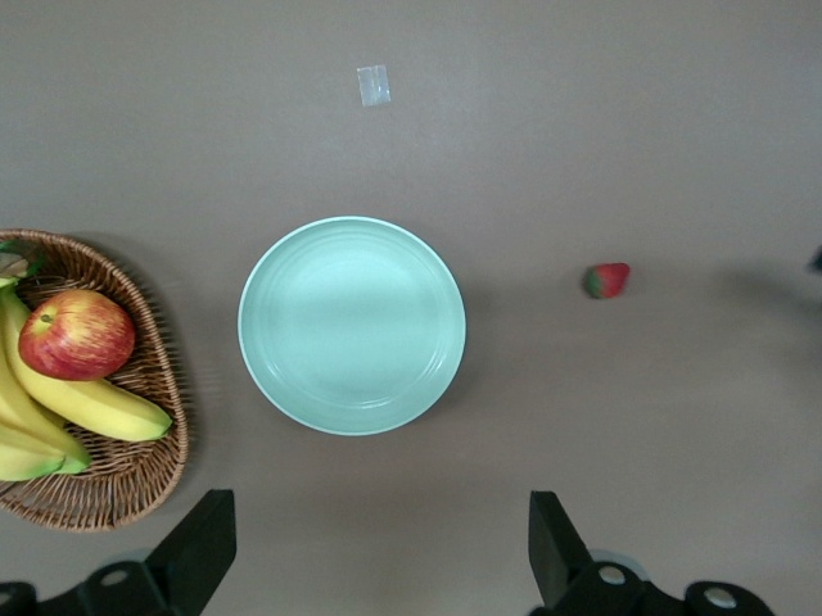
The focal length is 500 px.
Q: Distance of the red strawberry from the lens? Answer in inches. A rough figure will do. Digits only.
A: 18
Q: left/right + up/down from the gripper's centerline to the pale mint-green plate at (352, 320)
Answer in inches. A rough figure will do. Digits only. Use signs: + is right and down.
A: [-2, -1]
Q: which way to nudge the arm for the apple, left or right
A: left
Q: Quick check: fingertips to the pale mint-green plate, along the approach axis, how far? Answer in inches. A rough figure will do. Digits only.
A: 11
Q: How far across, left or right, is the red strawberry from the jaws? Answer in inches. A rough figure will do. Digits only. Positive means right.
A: +7
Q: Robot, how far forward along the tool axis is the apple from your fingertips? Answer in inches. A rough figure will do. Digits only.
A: 8
